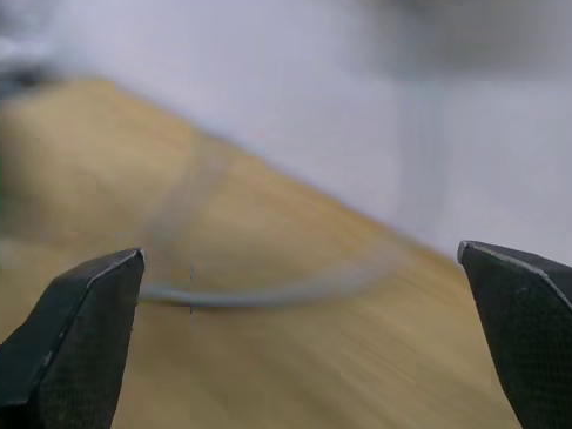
What's the range from the camera to the spot at (243, 156)?
Answer: 459 millimetres
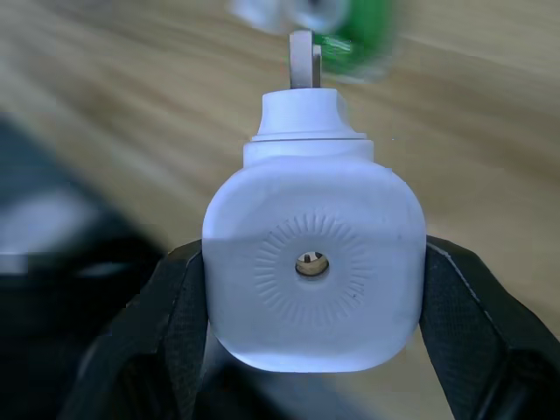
What's the range from the camera to the spot at (371, 251)?
Answer: 82 millimetres
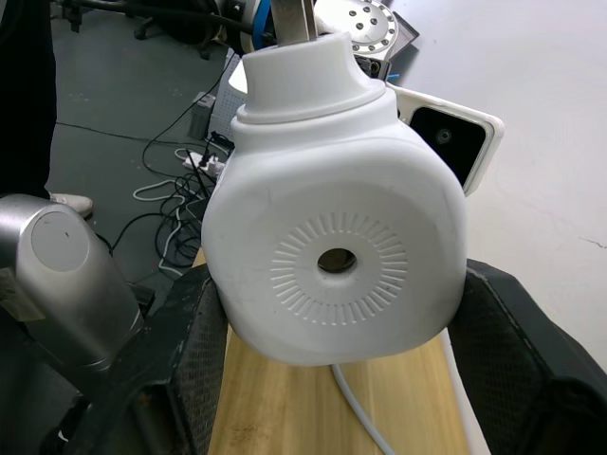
What's the range from the camera to the spot at (273, 318)?
Answer: 88 millimetres
